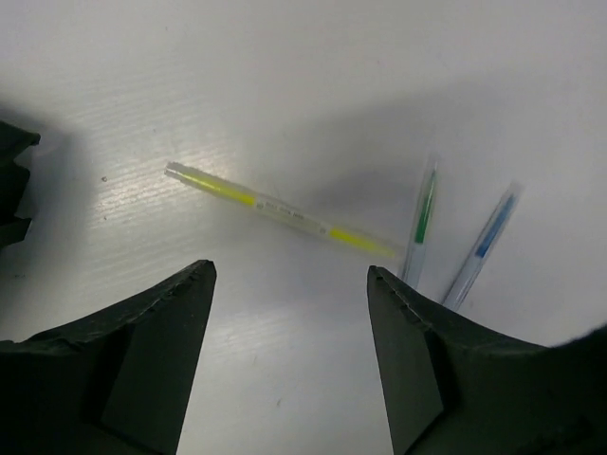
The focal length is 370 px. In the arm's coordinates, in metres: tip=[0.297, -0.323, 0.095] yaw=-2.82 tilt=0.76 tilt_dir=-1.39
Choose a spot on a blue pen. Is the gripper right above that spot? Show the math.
Blue pen: pixel (470, 269)
Where the gripper would land: (277, 240)
Offset right in the image ≈ 0.127 m
Offset up in the image ≈ -0.020 m
Image right, in the arm's axes = (cos(yaw), sin(yaw)) = (cos(-2.82), sin(-2.82)) = (-0.949, -0.316)
Image up, in the arm's axes = (-sin(yaw), cos(yaw)) = (0.316, -0.949)
Move = offset right * image right + offset up * image up = 0.127 * (-0.949, -0.316) + (-0.020) * (0.316, -0.949) = (-0.127, -0.021) m
Goal = tip + move = (0.297, -0.323) + (-0.127, -0.021) = (0.170, -0.344) m
Distance to move = sqrt((-0.127)^2 + (-0.021)^2) = 0.129 m
Lined up (within 0.02 m)? 0.129 >= 0.02, so no
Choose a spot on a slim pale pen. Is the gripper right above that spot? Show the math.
Slim pale pen: pixel (268, 206)
Where the gripper would land: (277, 240)
Offset right in the image ≈ -0.006 m
Offset up in the image ≈ 0.021 m
Image right, in the arm's axes = (cos(yaw), sin(yaw)) = (cos(-2.82), sin(-2.82)) = (-0.949, -0.316)
Image up, in the arm's axes = (-sin(yaw), cos(yaw)) = (0.316, -0.949)
Move = offset right * image right + offset up * image up = -0.006 * (-0.949, -0.316) + 0.021 * (0.316, -0.949) = (0.012, -0.018) m
Goal = tip + move = (0.297, -0.323) + (0.012, -0.018) = (0.309, -0.341) m
Distance to move = sqrt(0.012^2 + (-0.018)^2) = 0.022 m
Lined up (within 0.02 m)? 0.022 >= 0.02, so no
